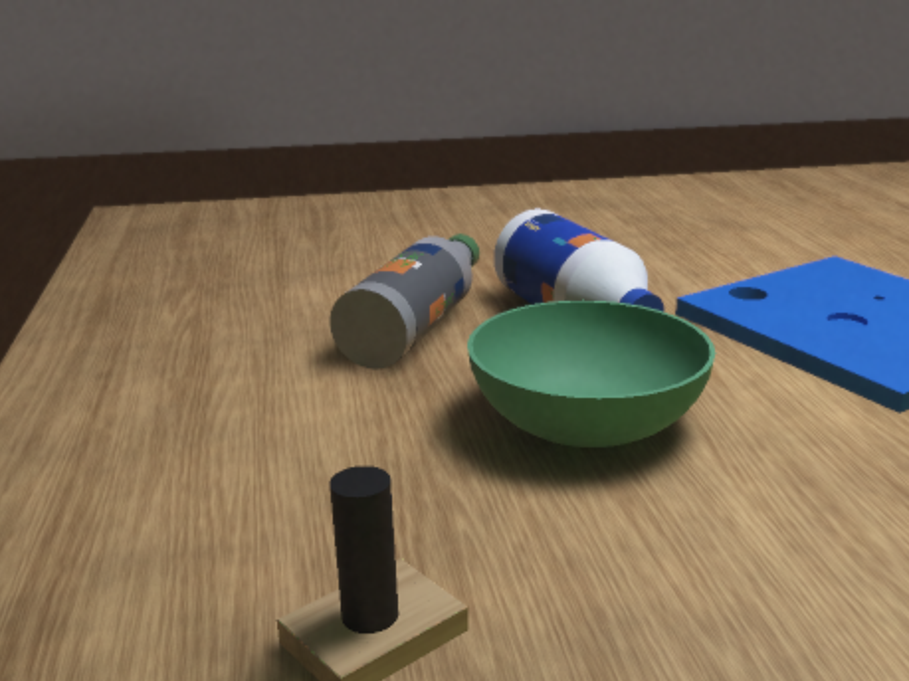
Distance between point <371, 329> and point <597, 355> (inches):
5.9
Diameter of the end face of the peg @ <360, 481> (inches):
0.9
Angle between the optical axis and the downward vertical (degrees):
67
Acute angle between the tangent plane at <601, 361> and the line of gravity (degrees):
45
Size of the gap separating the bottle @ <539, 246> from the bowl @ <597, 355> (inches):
0.6
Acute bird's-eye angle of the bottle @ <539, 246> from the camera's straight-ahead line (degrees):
25
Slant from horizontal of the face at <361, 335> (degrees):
90
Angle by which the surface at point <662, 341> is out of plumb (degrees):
21
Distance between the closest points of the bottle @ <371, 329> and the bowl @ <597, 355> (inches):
2.5
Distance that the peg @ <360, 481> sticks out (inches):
2.5
